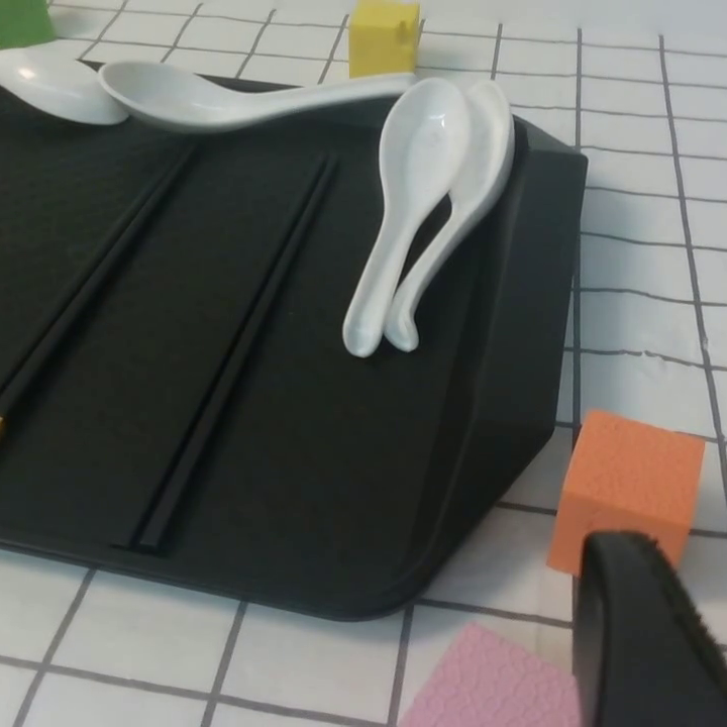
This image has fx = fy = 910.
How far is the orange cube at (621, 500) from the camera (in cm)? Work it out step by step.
Real span ~ 3.1 cm
Endpoints: (563, 487), (693, 516)
Span in pixels = sqrt((693 - 563)**2 + (516 - 487)**2) = 133 px
Distance = focal length * real span / span in pixels = 910 * 3.1 / 133 = 21.2 cm
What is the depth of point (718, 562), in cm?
26.1
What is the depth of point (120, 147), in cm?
45.2
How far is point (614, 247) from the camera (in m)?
0.371
